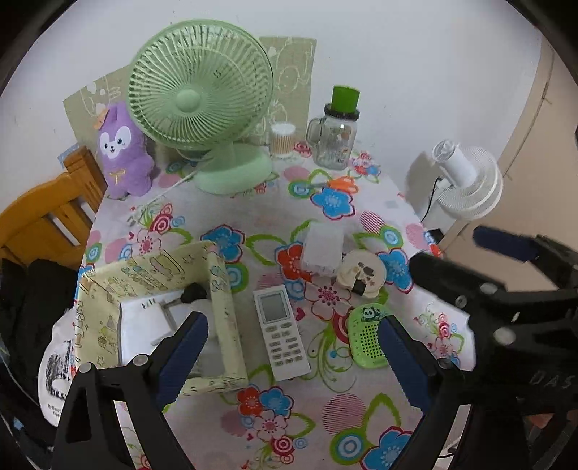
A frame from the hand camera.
(1) Tell me how far into the scene the white remote control seen at (282,333) sits, measured from the camera. Use a full sentence.
Solution: The estimated depth of the white remote control seen at (282,333) from the camera is 0.258 meters.
(2) Estimate depth: the green perforated panda case seen at (368,337). Use a full sentence.
Solution: The z-distance from the camera to the green perforated panda case seen at (368,337) is 0.271 meters.
(3) What distance separates the green desk fan seen at (202,97) from the camera? Use a full sentence.
Solution: The camera is separated from the green desk fan seen at (202,97) by 0.209 meters.
